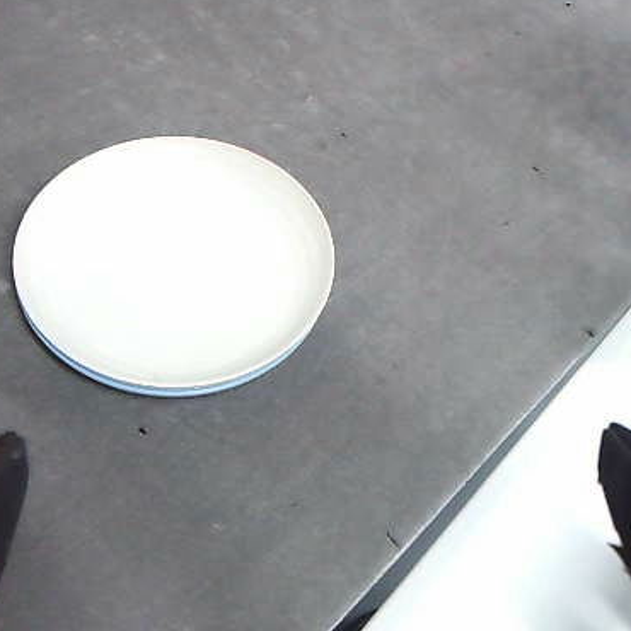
Counting only the direction the gripper points, the white plate at (173,258) is ahead of the jaw tips by 15.0 inches.
The white plate at (173,258) lies to the gripper's left.
